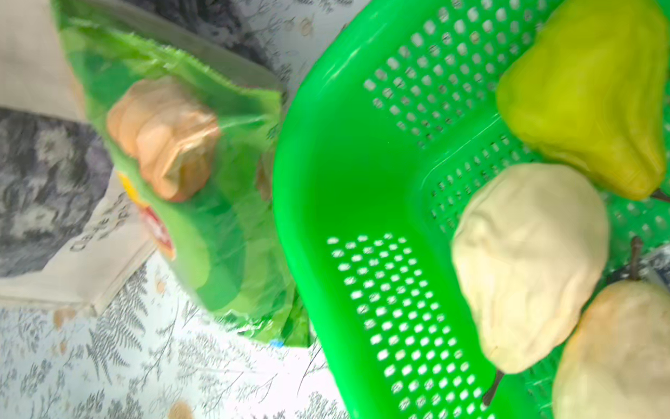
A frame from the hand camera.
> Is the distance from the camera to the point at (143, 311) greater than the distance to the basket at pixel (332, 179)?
yes
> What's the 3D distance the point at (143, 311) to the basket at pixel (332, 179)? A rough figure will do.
13 inches
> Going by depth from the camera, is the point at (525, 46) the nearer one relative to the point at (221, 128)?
no
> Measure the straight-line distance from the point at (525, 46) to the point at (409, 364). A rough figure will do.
7 inches
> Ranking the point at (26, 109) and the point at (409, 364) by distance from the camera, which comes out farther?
the point at (26, 109)
